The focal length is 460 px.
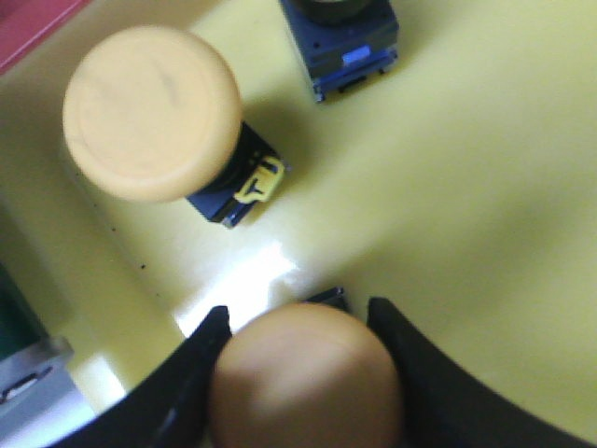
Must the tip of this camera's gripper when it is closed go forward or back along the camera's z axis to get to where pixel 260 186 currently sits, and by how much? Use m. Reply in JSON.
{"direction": "forward", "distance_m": 0.020}

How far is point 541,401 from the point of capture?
156 millimetres

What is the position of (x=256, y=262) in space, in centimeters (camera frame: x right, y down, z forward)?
(-1.5, 1.8, 17.0)

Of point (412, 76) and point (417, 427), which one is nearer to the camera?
point (417, 427)

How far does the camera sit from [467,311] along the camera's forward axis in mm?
161

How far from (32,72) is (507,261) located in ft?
0.574

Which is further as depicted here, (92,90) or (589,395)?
(589,395)

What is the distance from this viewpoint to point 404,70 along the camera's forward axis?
0.556 ft

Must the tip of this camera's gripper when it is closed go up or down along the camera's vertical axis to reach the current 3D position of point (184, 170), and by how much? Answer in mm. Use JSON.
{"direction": "up", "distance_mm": 41}

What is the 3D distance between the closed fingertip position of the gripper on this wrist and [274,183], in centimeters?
4.6

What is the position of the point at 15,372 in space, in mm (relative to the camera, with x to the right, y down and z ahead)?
(-64, 36, 106)

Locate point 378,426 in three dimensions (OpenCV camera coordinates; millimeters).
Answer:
(14, 37, 80)

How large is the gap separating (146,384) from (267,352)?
2.1 centimetres

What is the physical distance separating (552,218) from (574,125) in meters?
0.033

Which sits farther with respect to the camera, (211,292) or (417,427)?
(211,292)

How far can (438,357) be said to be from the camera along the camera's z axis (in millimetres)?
85

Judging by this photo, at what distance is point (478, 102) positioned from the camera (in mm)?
165

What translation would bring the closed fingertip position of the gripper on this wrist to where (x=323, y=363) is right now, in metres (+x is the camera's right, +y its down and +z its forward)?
(0.002, -0.005, -0.033)

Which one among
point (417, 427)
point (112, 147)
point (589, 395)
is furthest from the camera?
point (589, 395)

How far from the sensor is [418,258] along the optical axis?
165 millimetres

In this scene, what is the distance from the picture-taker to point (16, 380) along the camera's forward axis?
107mm

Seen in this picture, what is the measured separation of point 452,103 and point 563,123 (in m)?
0.038

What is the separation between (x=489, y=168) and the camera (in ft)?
0.537

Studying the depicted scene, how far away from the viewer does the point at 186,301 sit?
17.1 centimetres

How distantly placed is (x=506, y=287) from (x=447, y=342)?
0.092 ft

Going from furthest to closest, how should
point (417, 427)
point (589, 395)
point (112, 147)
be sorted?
point (589, 395), point (112, 147), point (417, 427)

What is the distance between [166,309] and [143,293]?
0.034 feet
